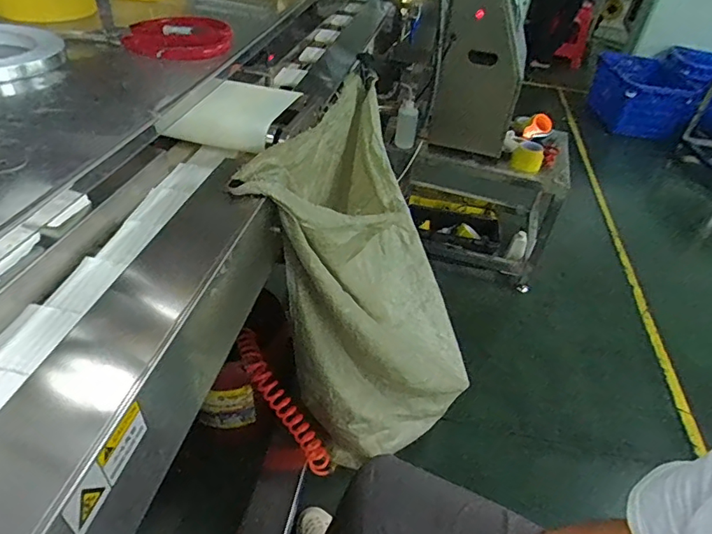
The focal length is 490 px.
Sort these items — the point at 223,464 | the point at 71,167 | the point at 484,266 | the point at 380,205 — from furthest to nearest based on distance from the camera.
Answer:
the point at 484,266
the point at 223,464
the point at 380,205
the point at 71,167

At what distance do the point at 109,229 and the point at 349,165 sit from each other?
604 millimetres

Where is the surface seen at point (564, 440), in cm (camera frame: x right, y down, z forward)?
(58.8, 48.9, 139.2)

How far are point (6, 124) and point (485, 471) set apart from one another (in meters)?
1.377

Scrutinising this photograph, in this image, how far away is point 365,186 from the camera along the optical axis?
1149mm

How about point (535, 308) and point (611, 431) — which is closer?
point (611, 431)

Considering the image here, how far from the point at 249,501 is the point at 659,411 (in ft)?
4.009

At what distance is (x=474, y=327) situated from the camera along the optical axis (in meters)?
2.017

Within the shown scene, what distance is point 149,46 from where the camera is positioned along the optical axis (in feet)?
1.519

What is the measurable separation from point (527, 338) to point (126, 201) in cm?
165.3

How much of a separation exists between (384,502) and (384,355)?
303mm

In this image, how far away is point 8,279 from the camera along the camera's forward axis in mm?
544

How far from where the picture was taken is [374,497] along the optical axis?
829 millimetres

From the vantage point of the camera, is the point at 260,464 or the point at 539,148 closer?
the point at 260,464

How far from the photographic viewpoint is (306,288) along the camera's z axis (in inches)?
34.32

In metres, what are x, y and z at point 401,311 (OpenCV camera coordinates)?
(0.123, 0.119, 1.330)

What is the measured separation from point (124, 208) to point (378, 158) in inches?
24.21

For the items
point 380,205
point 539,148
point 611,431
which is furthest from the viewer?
point 539,148

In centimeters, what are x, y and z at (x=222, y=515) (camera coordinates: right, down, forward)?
(-32.5, 60.4, 120.2)

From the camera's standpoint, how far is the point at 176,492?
117.1cm

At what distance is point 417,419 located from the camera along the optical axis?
1299mm

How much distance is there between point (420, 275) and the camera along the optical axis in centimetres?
138.5

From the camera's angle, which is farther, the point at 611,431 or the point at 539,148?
the point at 539,148
